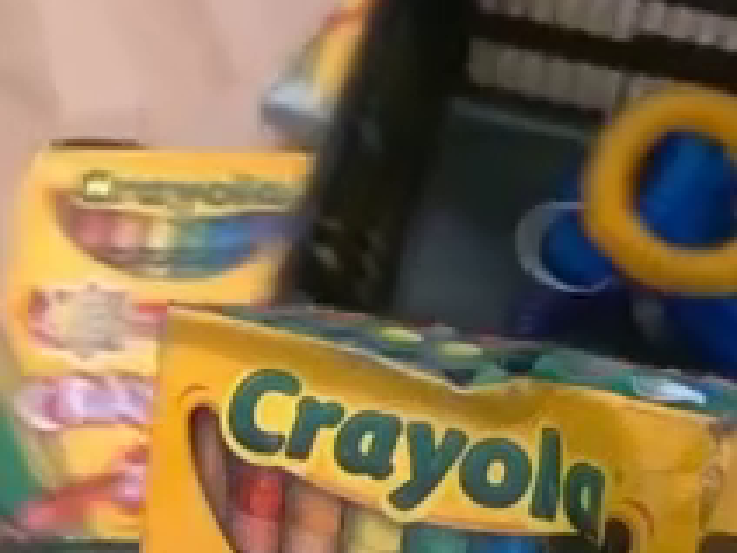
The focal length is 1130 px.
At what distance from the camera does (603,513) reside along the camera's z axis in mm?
99

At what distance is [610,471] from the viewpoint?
0.100 meters

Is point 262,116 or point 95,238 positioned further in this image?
point 262,116

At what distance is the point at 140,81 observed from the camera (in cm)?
32.8

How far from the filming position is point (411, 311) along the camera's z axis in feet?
0.939

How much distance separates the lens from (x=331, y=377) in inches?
4.64

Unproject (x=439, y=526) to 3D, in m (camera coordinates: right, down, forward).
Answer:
(0.007, 0.024, 0.109)

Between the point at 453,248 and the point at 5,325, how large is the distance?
10.7 centimetres

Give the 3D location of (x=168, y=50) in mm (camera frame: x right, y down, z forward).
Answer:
(-53, -62, 333)

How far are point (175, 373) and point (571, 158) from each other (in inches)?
7.80

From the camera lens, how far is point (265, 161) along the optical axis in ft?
0.926

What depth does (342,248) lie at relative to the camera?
255 millimetres

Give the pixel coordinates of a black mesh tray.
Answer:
(460, 203)

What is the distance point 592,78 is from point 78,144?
0.129m

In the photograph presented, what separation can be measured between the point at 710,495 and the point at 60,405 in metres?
0.184

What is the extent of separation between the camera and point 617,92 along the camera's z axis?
0.299 metres

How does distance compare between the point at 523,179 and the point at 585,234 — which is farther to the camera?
the point at 523,179

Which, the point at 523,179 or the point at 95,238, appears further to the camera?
the point at 523,179
